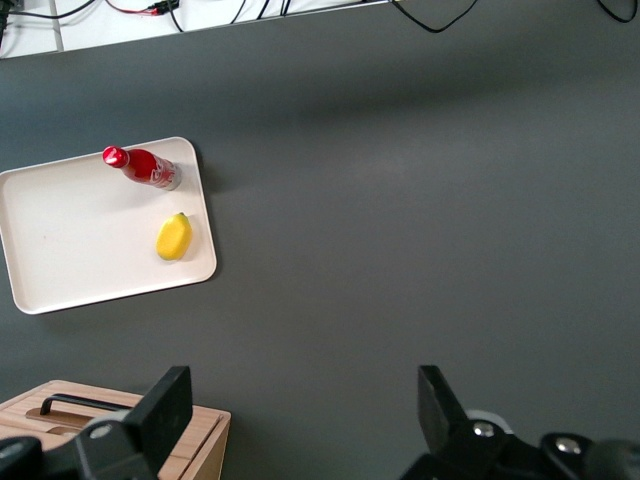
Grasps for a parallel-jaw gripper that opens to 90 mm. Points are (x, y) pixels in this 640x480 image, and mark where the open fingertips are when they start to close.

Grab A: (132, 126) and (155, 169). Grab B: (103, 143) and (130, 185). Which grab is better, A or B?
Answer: B

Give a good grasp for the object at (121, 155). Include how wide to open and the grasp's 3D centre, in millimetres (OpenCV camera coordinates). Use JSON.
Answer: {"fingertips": [[109, 144], [126, 181]], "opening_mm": 58, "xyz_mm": [-298, -112, 551]}

